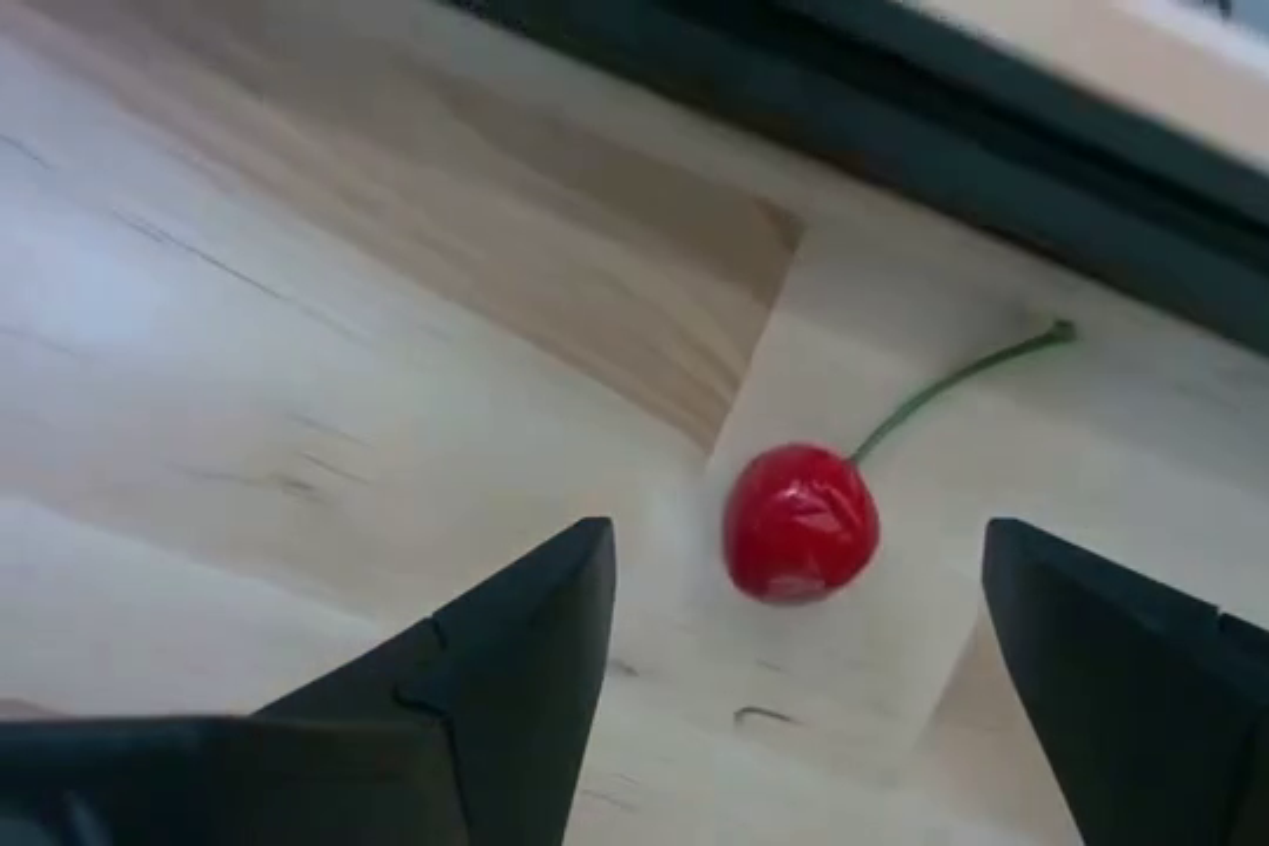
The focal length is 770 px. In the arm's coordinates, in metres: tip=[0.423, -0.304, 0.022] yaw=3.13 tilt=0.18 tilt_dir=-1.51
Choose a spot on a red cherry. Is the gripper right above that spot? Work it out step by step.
Red cherry: at (802, 513)
Going straight down, the gripper lands at: (818, 536)
Offset right in the picture ≈ -0.003 m
Offset up in the picture ≈ 0.003 m
Picture right, in the arm's axes = (cos(yaw), sin(yaw)) = (cos(3.13), sin(3.13)) = (-1.000, 0.012)
Picture up, in the arm's axes = (-sin(yaw), cos(yaw)) = (-0.012, -1.000)
Move = offset right × picture right + offset up × picture up = -0.003 × (-1.000, 0.012) + 0.003 × (-0.012, -1.000) = (0.003, -0.003) m
New position = tip + move = (0.423, -0.304) + (0.003, -0.003) = (0.426, -0.307) m
Length of the move = √(0.003² + (-0.003)²) = 0.004 m
Lined up (within 0.02 m)? 0.004 < 0.02, so yes
